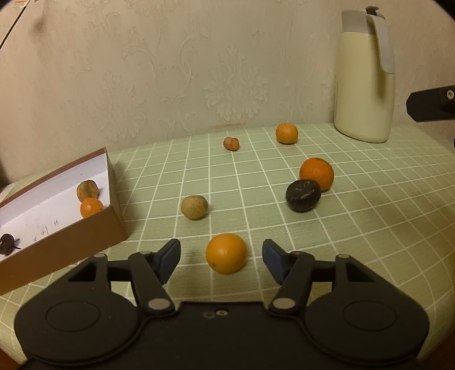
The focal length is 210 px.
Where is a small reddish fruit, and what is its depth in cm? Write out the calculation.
Position in the image: (231, 143)
Opposite edges: (222, 143), (239, 145)
Span in pixels = sqrt((239 - 222)^2 + (145 - 143)^2) = 17 px
Real span: about 2.8 cm
Distance = focal length * real span / span in pixels = 210 * 2.8 / 17 = 34.6 cm
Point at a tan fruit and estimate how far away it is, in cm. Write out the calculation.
Position in the image: (194, 207)
Opposite edges: (180, 207), (208, 207)
Span in pixels = 208 - 180 = 28 px
Real span: about 2.9 cm
Distance = focal length * real span / span in pixels = 210 * 2.9 / 28 = 21.8 cm
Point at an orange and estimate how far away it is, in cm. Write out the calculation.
Position in the image: (226, 252)
Opposite edges: (205, 253), (247, 253)
Span in pixels = 247 - 205 = 42 px
Real span: about 3.4 cm
Distance = focal length * real span / span in pixels = 210 * 3.4 / 42 = 17.0 cm
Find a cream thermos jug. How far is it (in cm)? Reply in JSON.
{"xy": [365, 77], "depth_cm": 26.8}
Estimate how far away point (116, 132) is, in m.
0.427
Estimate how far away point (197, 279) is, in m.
0.165
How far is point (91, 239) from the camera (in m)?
0.182
